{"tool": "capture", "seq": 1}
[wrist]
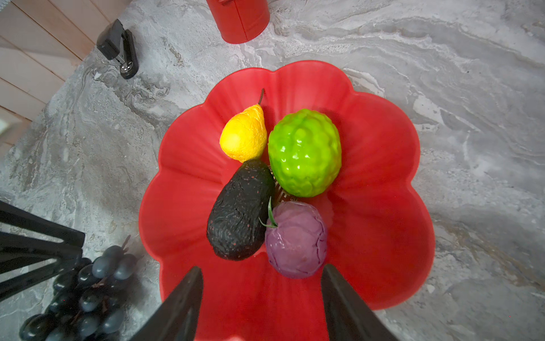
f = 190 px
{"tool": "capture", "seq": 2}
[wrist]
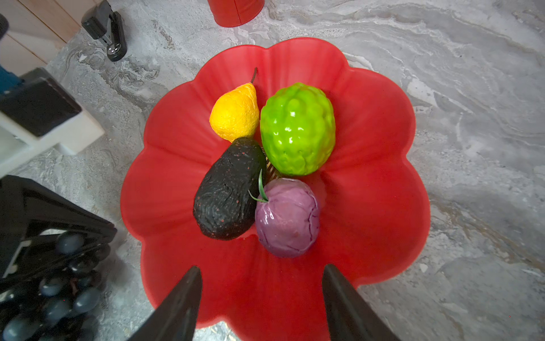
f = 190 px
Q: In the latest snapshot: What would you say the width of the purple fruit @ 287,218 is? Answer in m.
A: About 0.05 meters across.
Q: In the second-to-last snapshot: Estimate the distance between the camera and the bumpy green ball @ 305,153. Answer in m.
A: Roughly 0.15 meters from the viewpoint.
